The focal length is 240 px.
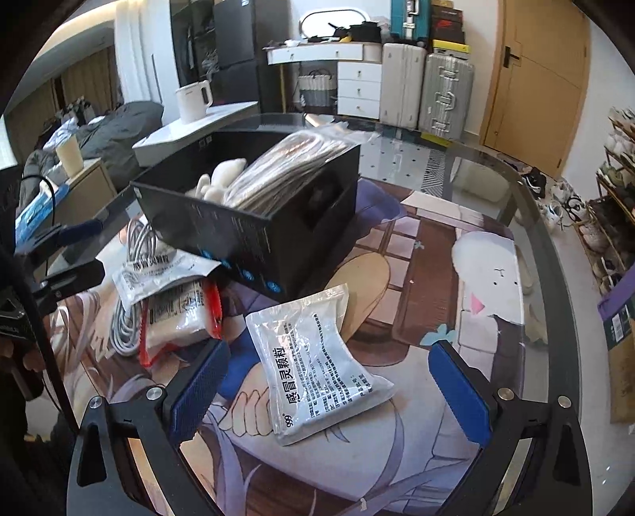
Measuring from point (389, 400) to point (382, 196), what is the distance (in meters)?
0.203

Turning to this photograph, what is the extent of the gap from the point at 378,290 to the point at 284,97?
2.450 metres

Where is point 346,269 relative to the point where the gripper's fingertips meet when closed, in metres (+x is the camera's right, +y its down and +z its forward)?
(0.012, -0.041, 0.055)

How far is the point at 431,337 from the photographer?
0.148 m

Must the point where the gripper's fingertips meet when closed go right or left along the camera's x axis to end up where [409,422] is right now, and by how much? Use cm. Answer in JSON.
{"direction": "right", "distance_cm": 4.4}

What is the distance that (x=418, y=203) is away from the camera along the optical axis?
0.244m

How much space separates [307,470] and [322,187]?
163mm

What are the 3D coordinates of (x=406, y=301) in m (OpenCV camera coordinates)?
(0.054, 0.019, 0.166)

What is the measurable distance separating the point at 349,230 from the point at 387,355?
11.5 cm

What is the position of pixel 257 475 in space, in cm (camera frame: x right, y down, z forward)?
(-3.9, 10.8, 9.4)

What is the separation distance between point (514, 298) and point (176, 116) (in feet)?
11.722

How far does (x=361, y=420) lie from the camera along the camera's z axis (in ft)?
0.382

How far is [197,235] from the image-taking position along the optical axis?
0.152 meters

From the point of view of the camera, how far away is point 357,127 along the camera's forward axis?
0.446 meters

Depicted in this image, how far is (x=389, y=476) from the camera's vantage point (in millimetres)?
94

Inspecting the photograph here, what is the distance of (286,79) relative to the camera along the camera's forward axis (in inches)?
67.90

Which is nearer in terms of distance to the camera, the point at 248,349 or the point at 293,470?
the point at 293,470

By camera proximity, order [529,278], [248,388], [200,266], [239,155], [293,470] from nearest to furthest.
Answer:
[293,470]
[248,388]
[200,266]
[529,278]
[239,155]

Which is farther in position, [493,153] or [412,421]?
[493,153]

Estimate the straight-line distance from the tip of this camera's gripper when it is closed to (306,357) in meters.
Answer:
0.017

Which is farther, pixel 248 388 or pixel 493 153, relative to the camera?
pixel 493 153

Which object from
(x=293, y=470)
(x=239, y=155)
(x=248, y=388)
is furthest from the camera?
(x=239, y=155)

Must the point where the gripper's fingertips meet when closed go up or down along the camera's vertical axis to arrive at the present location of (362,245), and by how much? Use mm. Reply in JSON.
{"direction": "up", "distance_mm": 61}

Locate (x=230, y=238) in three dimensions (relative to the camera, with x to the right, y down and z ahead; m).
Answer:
(-0.058, -0.021, 0.133)

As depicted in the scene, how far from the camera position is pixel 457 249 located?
7.85 inches

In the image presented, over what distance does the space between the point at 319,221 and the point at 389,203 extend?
0.116 metres

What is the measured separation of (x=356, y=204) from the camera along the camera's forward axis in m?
0.238
